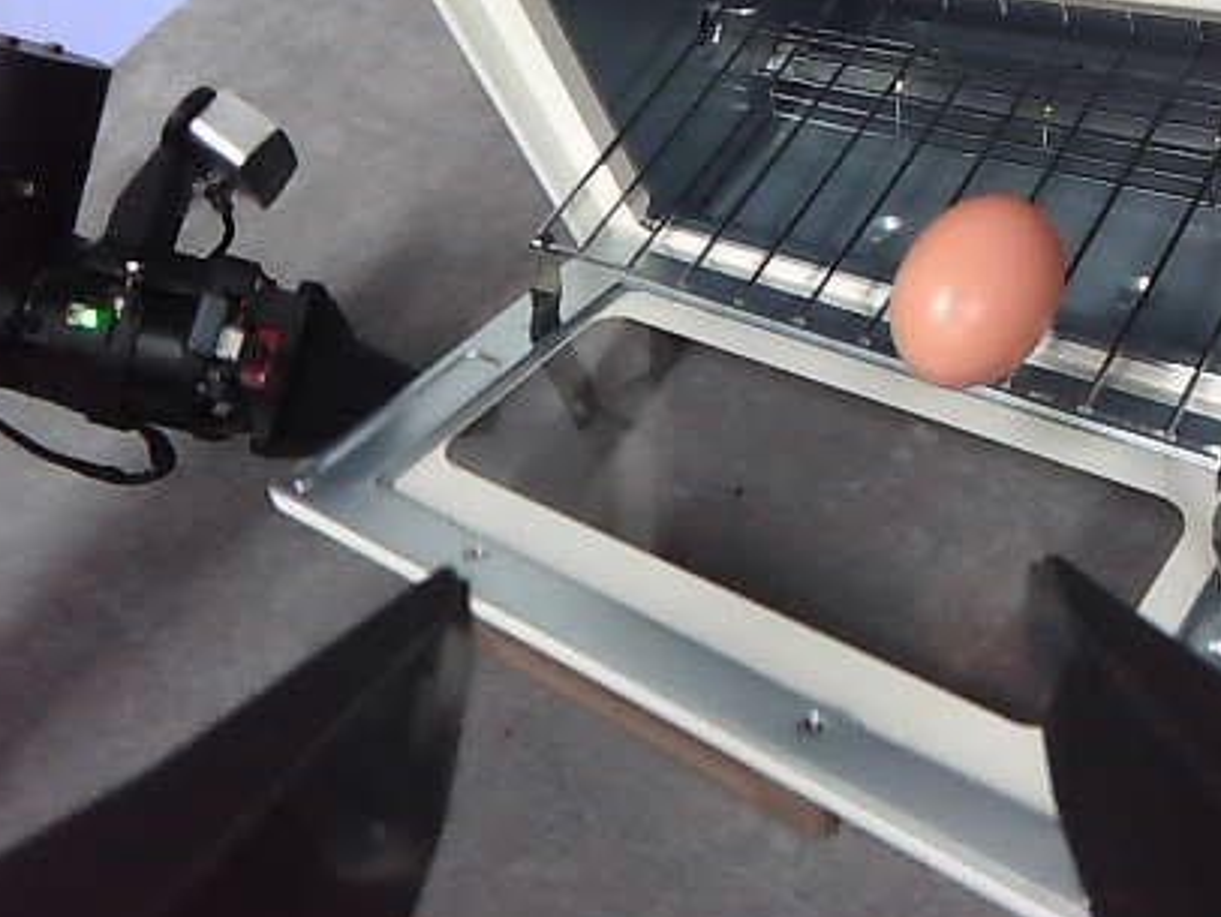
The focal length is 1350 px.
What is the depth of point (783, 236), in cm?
51.2
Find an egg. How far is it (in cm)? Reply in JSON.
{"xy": [978, 284], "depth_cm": 36.5}
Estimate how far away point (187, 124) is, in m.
0.482
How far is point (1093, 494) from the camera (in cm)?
44.0
